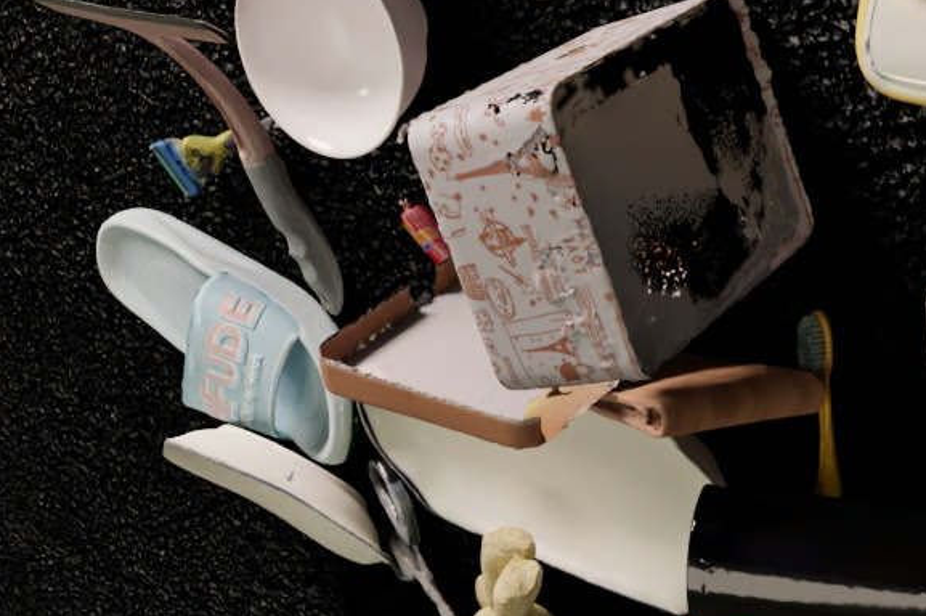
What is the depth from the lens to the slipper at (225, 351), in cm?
97.4
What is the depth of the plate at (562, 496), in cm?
84.0
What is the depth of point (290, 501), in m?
0.958
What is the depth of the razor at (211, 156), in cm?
91.8
